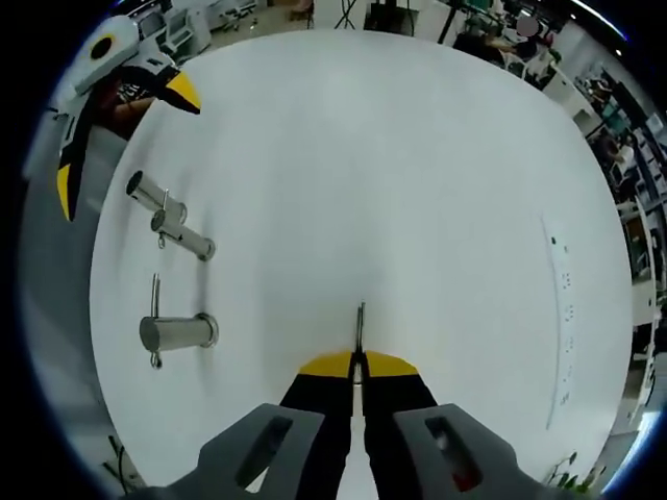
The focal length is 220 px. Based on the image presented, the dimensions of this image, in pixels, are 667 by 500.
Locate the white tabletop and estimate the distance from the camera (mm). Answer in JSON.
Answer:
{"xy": [417, 156], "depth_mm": 188}

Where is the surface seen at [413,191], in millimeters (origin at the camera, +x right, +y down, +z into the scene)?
(54, -53, 177)

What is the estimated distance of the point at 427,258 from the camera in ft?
0.54

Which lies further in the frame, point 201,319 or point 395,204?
point 395,204

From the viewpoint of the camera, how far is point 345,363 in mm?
96

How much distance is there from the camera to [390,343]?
0.14 metres

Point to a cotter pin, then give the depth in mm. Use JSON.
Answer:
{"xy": [360, 325], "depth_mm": 146}

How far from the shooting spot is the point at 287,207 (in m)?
0.16

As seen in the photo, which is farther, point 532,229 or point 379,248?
point 532,229

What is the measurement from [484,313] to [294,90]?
1.005ft

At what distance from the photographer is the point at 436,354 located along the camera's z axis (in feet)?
0.48

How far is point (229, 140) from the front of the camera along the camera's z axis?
0.18 metres

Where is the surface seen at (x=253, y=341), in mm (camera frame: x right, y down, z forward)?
(-68, 62, 137)

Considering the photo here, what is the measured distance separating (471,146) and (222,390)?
33.8 cm

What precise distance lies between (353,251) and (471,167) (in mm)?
158

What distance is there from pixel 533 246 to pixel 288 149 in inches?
10.65

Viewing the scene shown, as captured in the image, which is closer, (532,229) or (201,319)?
(201,319)

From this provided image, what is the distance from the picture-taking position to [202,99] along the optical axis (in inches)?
7.67

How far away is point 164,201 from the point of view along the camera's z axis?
94 mm
